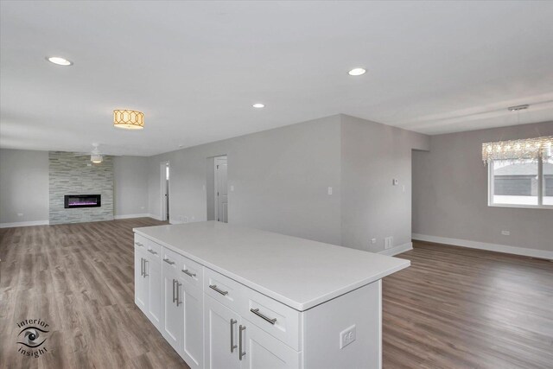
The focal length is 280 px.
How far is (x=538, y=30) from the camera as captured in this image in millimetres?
1979

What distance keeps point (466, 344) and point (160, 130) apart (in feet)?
18.5

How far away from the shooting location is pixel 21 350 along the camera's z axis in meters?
2.34

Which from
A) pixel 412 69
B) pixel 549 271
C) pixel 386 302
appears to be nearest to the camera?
pixel 412 69

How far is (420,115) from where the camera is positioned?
4496mm

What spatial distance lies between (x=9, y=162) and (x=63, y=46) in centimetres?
926

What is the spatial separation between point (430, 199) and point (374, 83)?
4499mm

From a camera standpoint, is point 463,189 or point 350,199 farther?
point 463,189

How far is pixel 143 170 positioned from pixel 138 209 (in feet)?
5.09

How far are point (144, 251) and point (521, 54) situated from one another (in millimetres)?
3823

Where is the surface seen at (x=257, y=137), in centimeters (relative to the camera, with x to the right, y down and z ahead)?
(-40, -96, 579)

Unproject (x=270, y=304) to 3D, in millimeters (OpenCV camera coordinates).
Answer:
(-31, 567, 1327)

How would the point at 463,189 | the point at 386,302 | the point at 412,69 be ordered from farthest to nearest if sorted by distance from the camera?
the point at 463,189 → the point at 386,302 → the point at 412,69

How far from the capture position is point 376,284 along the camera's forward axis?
1.64 meters

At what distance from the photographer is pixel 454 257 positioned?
16.9 feet

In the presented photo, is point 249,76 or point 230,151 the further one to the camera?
point 230,151

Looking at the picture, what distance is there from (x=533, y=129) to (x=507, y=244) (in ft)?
7.14

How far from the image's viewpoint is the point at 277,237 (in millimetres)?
2576

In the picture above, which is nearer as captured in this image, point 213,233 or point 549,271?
point 213,233

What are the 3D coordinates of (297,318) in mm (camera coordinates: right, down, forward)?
(90, 569, 1195)

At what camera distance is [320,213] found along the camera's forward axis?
455cm

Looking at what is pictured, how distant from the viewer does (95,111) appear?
4.00m

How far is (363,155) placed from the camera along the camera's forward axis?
15.3ft
